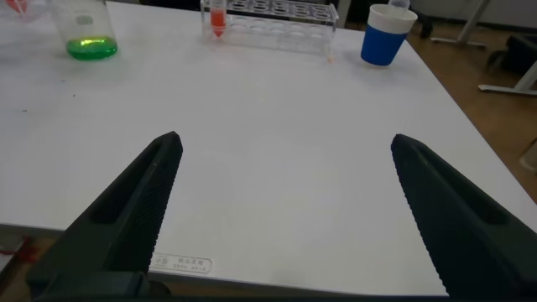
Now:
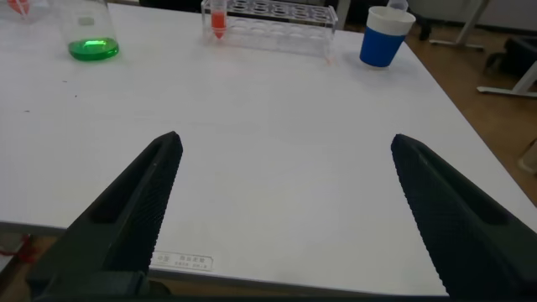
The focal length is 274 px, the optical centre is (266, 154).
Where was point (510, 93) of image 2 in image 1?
[512, 91]
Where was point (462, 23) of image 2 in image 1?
[464, 21]
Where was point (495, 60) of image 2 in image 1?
[497, 58]
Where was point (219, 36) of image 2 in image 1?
[218, 34]
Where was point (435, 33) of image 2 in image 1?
[437, 31]
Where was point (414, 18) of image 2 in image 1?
[415, 16]
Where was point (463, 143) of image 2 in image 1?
[465, 143]
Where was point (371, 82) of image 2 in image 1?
[372, 81]
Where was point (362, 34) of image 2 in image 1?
[363, 33]
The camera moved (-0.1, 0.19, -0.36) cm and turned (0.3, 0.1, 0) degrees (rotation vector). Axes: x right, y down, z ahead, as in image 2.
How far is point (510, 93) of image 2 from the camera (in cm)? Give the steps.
Same point in image 1: (512, 91)
Lens distortion: small
Corrected for the turn = (512, 91) rotated by (-0.3, -0.1, 0) degrees = (511, 93)
Disparity in x = 511 - 510 = 1 px, too small to triangulate
Depth ≈ 197.9 cm
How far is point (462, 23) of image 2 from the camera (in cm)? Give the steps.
Same point in image 1: (464, 21)
Lens distortion: small
Corrected for the turn = (464, 21) rotated by (-0.3, -0.1, 0) degrees = (463, 23)
Disparity in x = 463 - 462 = 1 px, too small to triangulate
Depth ≈ 310.0 cm
